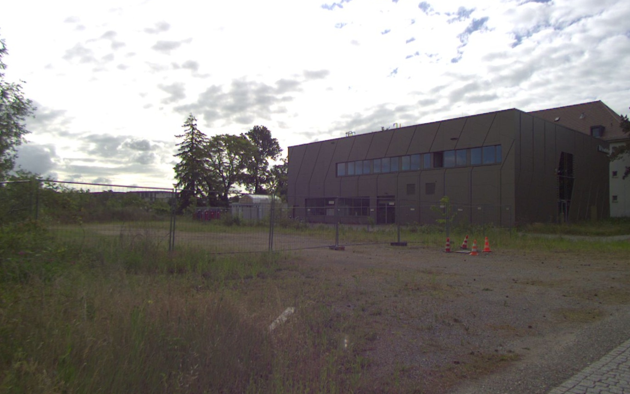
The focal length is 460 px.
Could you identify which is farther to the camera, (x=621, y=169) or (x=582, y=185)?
(x=621, y=169)

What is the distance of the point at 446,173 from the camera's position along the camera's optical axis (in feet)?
145

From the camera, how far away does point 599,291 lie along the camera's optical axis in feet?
30.2

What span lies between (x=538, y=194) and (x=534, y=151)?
384cm

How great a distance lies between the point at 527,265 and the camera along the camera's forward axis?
1299 cm

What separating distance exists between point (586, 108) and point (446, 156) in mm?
44541

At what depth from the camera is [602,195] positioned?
55435 millimetres

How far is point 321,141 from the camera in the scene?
56.8 meters

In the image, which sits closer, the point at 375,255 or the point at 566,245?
the point at 375,255

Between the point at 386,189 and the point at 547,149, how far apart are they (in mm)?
15501

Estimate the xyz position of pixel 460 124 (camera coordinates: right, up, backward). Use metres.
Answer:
(13.64, 6.53, -43.92)

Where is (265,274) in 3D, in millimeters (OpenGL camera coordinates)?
(-1138, -1702, -10277)

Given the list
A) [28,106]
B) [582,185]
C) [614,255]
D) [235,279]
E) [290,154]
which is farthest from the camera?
[290,154]

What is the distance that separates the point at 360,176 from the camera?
170 ft

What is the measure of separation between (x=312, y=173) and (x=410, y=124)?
594 inches

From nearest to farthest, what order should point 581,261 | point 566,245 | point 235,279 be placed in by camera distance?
point 235,279
point 581,261
point 566,245

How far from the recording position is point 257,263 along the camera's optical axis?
1172cm

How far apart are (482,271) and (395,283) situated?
3644mm

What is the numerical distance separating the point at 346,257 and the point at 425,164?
34030 millimetres

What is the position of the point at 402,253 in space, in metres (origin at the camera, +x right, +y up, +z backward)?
(3.00, -1.88, -15.92)

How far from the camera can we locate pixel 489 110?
41.5 meters

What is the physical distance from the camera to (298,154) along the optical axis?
196 ft

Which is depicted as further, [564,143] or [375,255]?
[564,143]
